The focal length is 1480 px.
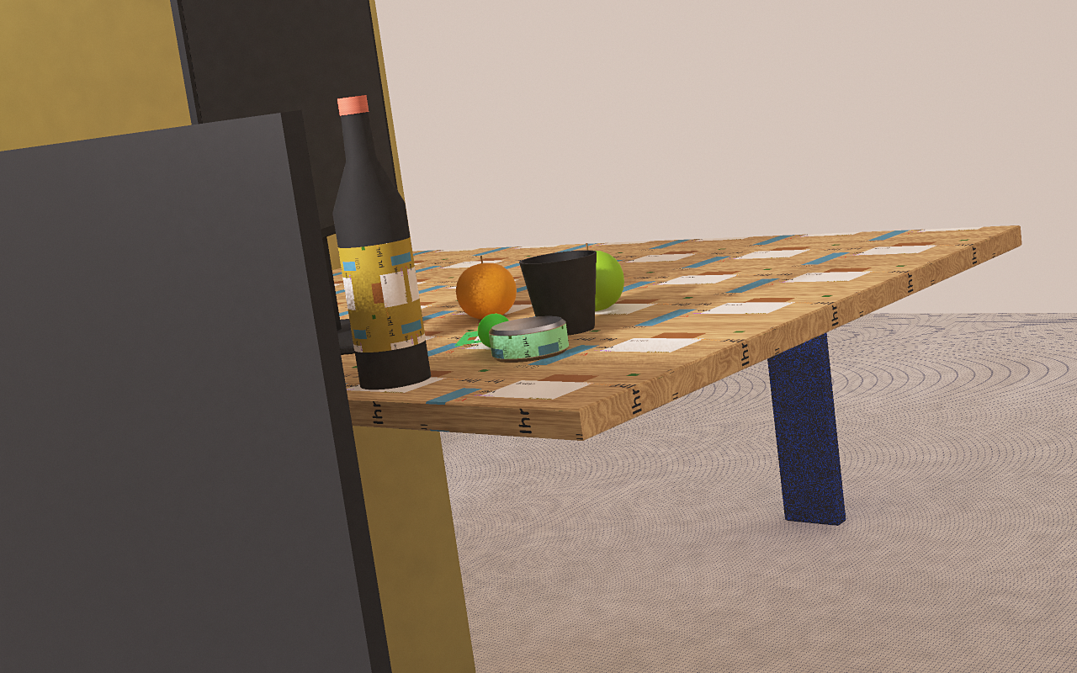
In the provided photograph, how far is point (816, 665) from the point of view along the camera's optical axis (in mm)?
2878

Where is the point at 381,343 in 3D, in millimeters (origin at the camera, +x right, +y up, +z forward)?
(-162, -7, 1527)

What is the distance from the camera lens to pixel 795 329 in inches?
63.59

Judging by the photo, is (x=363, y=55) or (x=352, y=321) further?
(x=363, y=55)

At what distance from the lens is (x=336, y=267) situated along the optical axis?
2732 mm

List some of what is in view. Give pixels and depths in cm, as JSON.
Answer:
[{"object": "bottle", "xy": [377, 262], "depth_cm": 151.3}]

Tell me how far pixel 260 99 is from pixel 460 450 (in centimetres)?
332.2

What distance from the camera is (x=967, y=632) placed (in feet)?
9.645

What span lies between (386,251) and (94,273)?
1.169 ft

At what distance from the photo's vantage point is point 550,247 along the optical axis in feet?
8.549

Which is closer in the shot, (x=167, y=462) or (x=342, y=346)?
(x=167, y=462)

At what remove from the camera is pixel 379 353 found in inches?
60.22

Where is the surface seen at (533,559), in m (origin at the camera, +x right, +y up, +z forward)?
(-0.014, -0.566, 3.746)

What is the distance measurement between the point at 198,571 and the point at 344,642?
17.4 cm

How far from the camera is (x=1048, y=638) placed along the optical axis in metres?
2.856

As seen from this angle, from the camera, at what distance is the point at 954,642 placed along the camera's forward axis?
290.0 cm

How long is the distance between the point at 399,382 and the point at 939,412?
3401 mm

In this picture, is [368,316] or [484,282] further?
[484,282]
